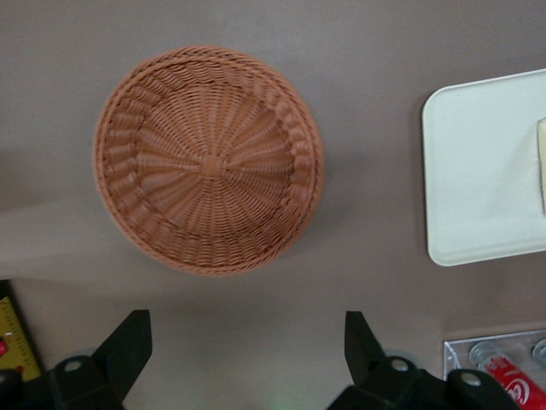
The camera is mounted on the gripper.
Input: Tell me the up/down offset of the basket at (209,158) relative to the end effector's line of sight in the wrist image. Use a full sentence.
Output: The up/down offset of the basket from the tool axis, in the end effector's frame, is 7.3cm up.
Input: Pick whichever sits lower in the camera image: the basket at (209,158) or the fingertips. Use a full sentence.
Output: The fingertips are lower in the camera image.
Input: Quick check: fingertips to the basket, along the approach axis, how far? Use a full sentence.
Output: Moving straight along its axis, the tool tip reaches the level of the basket after 31.3cm.
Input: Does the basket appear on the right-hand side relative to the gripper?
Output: no
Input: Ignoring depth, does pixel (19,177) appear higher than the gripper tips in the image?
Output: Yes.
